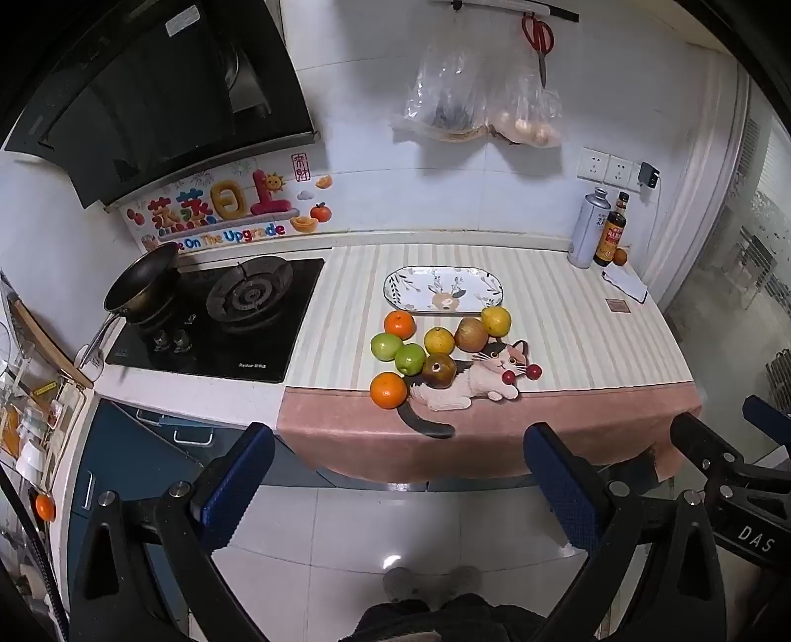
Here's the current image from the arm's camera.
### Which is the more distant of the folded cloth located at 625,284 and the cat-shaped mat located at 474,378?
folded cloth

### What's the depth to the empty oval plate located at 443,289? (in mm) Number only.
718

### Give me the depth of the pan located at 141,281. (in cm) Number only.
74.3

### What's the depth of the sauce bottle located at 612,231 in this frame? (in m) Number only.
0.682

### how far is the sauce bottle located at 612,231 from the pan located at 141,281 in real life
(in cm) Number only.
150.0

